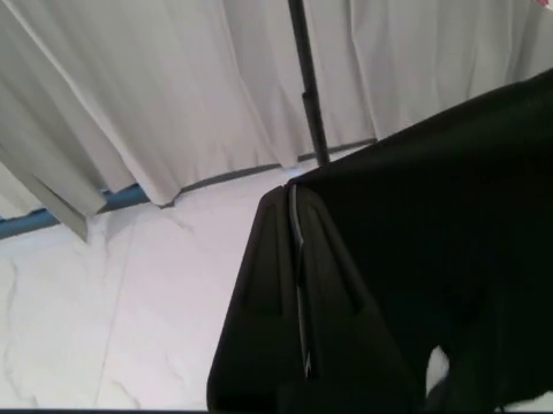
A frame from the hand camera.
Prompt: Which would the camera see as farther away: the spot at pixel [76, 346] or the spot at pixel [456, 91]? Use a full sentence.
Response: In terms of distance to the camera, between the spot at pixel [76, 346] and the spot at pixel [456, 91] the larger belongs to the spot at pixel [456, 91].

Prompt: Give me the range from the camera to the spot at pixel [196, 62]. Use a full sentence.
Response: In this image, the depth of the spot at pixel [196, 62] is roughly 1.3 m.

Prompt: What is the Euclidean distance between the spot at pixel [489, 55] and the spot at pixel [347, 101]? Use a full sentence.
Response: Measured point to point, the spot at pixel [489, 55] and the spot at pixel [347, 101] are 0.5 m apart.

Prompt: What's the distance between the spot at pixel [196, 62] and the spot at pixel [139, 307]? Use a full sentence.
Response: The spot at pixel [139, 307] lies at a distance from the spot at pixel [196, 62] of about 0.9 m.

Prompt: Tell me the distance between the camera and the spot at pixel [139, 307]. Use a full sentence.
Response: From the viewpoint of this photo, the spot at pixel [139, 307] is 1.3 m away.

